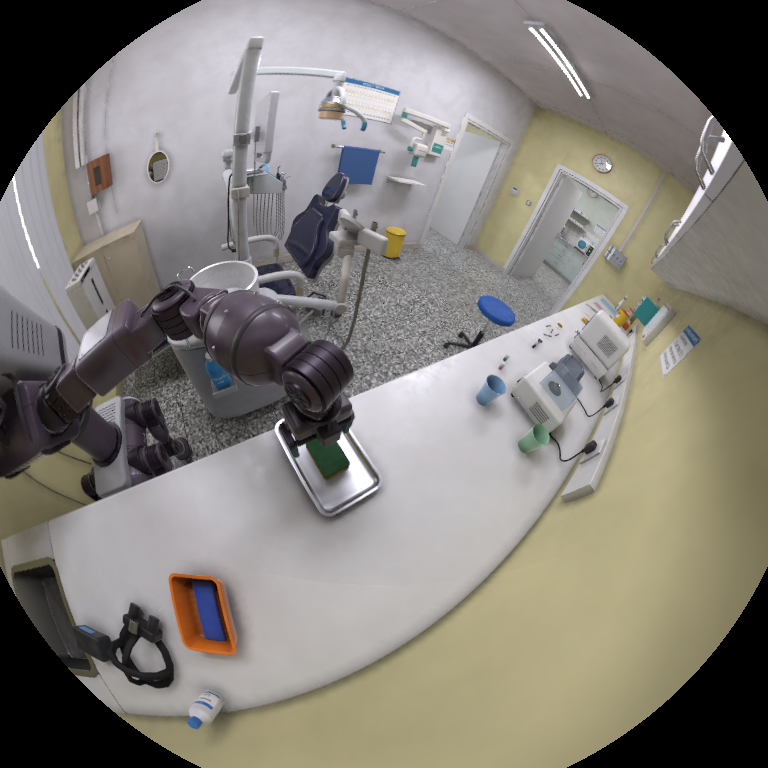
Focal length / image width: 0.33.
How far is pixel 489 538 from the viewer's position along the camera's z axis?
1.685 ft

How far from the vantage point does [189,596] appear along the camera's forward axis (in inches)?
11.05

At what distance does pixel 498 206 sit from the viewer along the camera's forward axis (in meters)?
3.220

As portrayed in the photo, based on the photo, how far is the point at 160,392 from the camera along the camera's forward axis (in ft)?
4.312

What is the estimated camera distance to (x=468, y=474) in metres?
0.608

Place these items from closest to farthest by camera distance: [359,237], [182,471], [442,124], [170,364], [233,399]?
[182,471] < [359,237] < [233,399] < [170,364] < [442,124]

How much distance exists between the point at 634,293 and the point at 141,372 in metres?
5.301

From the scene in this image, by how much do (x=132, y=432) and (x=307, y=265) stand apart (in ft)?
4.278

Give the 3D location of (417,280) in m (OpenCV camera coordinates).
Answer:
(0.386, -1.192, 2.771)

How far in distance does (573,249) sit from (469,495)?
678.2cm

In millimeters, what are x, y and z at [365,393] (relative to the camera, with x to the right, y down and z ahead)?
(-49, 25, 682)

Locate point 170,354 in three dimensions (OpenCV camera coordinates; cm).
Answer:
(-165.7, -22.9, 149.7)

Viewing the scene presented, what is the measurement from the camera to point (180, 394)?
1358 millimetres

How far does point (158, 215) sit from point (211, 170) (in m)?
0.589

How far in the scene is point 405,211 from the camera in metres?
2.729

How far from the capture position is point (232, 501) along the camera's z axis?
441mm

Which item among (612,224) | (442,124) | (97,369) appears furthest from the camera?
(612,224)

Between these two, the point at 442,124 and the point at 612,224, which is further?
the point at 612,224

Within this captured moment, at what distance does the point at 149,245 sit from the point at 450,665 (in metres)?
2.973

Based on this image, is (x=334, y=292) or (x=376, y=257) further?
(x=376, y=257)

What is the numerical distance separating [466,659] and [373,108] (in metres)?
3.254

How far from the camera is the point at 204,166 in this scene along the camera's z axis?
1.164 meters

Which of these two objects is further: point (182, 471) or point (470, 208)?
point (470, 208)
